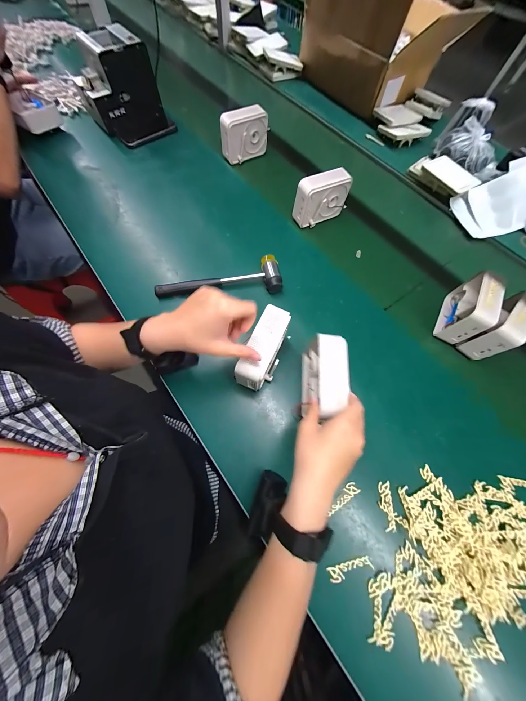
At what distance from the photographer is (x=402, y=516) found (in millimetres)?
334

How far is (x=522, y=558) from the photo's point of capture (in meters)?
0.318

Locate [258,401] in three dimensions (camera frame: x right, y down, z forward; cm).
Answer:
(-0.8, 10.0, 43.1)

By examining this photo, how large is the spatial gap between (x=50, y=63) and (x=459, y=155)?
4.600ft

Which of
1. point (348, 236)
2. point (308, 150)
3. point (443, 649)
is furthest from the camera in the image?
point (308, 150)

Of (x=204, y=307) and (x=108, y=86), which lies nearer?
(x=204, y=307)

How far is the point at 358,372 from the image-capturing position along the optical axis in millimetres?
420

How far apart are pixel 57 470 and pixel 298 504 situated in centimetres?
21.8

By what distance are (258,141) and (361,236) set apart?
407 mm

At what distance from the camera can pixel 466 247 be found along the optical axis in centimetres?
59.2

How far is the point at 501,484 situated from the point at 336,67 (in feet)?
4.085

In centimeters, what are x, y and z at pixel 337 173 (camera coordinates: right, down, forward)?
(16.7, -39.9, 50.0)

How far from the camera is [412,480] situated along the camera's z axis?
13.93 inches

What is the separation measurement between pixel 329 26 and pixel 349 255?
884mm

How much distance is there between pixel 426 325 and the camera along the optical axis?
0.480m

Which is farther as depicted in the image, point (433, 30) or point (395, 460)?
point (433, 30)

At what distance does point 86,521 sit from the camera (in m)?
0.141

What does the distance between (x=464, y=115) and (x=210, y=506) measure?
4.053 feet

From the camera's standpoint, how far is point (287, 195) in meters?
0.604

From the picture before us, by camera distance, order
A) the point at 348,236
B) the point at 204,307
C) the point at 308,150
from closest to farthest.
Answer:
the point at 204,307
the point at 348,236
the point at 308,150

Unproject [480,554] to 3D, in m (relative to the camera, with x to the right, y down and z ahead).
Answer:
(0.303, 0.285, 0.311)

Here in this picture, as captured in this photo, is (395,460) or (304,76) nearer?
(395,460)
